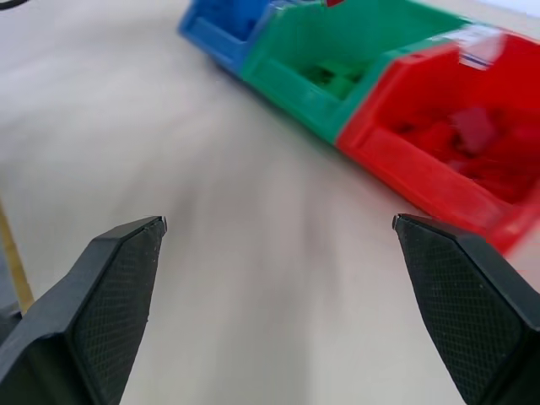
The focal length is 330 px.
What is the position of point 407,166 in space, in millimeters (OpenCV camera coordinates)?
(91, -23, 214)

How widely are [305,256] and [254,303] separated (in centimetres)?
4.2

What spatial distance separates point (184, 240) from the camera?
0.20 m

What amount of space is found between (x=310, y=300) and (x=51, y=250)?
0.490 ft

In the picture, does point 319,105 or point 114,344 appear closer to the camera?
point 114,344

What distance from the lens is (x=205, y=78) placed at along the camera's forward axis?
0.34m

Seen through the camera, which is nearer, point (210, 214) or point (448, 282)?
point (448, 282)

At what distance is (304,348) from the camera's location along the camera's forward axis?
0.516ft

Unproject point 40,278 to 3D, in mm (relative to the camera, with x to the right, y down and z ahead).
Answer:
(-121, 41, 177)

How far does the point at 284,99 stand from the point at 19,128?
21.3 cm

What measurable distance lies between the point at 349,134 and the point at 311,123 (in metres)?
0.03

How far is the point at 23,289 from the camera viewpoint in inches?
6.18

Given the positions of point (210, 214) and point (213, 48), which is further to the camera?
point (213, 48)

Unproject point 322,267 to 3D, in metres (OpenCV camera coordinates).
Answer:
(0.032, 0.037, 0.190)

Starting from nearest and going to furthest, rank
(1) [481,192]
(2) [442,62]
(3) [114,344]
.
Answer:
(3) [114,344], (1) [481,192], (2) [442,62]

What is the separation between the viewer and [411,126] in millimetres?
243

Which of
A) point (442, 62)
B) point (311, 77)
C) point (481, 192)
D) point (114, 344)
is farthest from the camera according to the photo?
point (311, 77)

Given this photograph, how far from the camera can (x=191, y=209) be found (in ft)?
0.71

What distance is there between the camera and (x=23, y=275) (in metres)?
0.17

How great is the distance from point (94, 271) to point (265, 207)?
160 millimetres

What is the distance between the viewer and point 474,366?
0.216ft

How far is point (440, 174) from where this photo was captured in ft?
0.66

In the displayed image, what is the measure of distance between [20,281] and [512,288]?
0.20 meters
